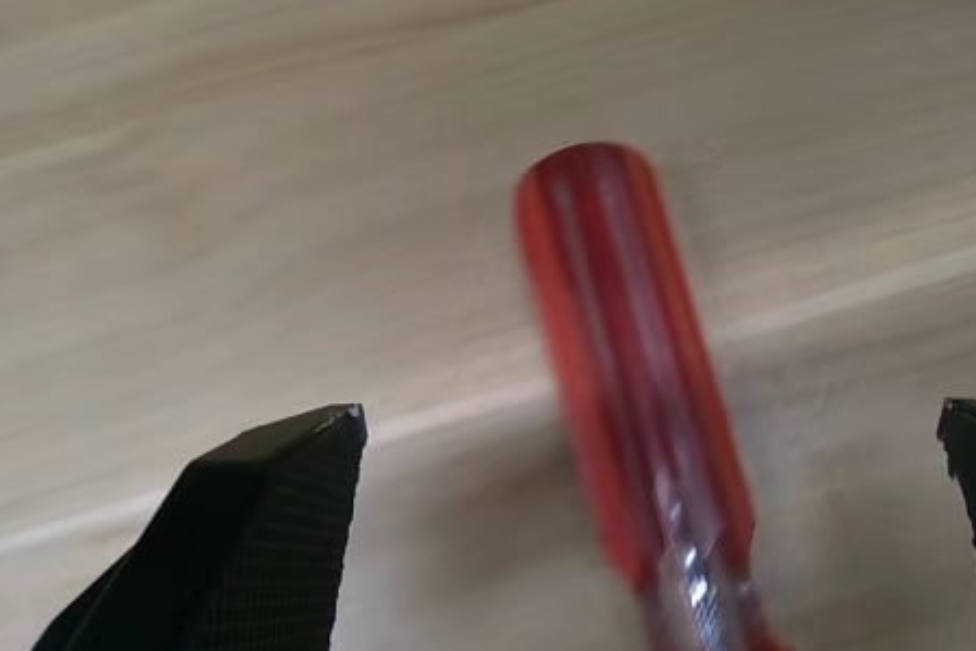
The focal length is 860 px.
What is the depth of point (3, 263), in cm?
15.2
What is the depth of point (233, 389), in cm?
14.4
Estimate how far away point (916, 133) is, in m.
0.150
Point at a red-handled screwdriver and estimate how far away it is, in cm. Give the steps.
Pixel: (638, 389)
Edges: (600, 527), (744, 487)
Size in the image = √((744 - 600)² + (527 - 487)²) = 149 px
Actual size ≈ 2.2 cm
Depth = focal length · actual size / size in the image = 860 · 2.2 / 149 = 12.7 cm
